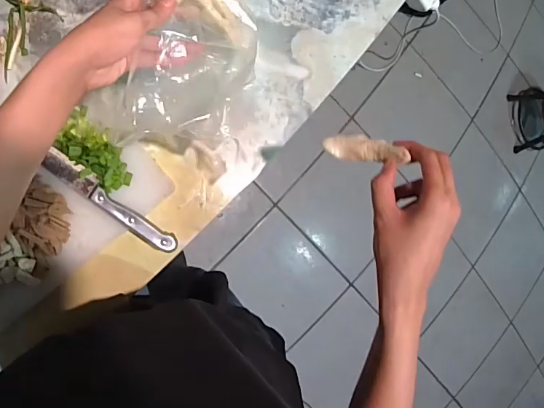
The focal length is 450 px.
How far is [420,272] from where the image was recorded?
0.371 meters

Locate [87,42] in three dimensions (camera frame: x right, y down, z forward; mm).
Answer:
(-142, -127, 315)

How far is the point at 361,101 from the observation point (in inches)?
59.45

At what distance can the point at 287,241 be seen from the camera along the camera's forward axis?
4.837ft

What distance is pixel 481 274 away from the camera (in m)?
1.699

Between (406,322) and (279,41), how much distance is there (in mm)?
373

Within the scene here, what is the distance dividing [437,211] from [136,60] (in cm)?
29.9

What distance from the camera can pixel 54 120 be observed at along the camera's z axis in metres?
0.320

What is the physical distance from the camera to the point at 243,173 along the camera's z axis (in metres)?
0.549

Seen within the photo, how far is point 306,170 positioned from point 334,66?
909 mm

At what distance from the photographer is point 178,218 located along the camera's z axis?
0.525 m

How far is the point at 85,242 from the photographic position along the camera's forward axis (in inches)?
19.48

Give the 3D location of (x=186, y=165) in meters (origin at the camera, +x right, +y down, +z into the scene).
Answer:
(-0.102, -0.046, 0.528)

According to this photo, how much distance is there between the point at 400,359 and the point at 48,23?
1.803 ft

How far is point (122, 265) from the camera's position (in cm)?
51.0

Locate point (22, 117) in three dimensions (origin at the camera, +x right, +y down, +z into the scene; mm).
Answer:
(-185, -63, 294)
